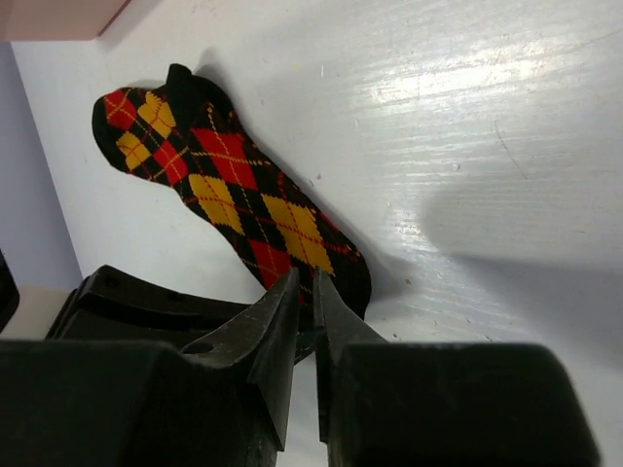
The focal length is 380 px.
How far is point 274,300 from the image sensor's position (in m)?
0.113

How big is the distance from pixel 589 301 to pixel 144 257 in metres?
0.399

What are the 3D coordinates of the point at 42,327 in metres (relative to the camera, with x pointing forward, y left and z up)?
(0.189, 0.138, -0.048)

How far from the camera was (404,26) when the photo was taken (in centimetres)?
14.0

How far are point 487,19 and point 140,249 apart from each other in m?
0.391

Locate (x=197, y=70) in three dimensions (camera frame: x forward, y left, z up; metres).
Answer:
(0.243, 0.078, 0.103)

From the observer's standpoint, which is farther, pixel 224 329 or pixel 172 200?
pixel 172 200

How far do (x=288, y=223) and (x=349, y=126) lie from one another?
0.066m

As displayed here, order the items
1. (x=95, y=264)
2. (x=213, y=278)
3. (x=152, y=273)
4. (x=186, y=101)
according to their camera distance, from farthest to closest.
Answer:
(x=95, y=264) → (x=152, y=273) → (x=213, y=278) → (x=186, y=101)

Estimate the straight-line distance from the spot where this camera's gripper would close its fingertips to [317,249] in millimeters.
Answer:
52

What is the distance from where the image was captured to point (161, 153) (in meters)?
0.276

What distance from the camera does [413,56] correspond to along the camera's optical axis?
141 mm

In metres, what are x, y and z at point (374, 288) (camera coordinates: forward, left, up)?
(0.187, -0.027, -0.028)

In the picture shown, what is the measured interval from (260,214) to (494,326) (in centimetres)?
13.8

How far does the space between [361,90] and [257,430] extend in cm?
13.3

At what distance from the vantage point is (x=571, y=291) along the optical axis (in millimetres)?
125

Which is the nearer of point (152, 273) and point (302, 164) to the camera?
point (302, 164)

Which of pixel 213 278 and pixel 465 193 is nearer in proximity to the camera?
pixel 465 193

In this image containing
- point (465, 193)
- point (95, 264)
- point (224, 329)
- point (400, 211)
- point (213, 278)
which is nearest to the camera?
point (224, 329)

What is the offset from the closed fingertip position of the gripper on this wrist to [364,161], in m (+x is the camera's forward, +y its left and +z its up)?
(0.021, -0.025, 0.049)

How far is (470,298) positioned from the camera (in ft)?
0.499

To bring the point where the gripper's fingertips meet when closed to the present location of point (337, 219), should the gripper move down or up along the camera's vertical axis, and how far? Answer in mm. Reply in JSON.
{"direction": "up", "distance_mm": 24}

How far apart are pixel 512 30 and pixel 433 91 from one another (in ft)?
0.101

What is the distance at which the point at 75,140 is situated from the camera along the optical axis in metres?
0.474

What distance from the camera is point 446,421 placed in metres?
0.030

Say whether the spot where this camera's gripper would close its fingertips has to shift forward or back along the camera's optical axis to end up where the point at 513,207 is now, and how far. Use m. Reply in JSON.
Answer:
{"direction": "back", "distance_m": 0.018}

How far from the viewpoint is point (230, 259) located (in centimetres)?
28.0
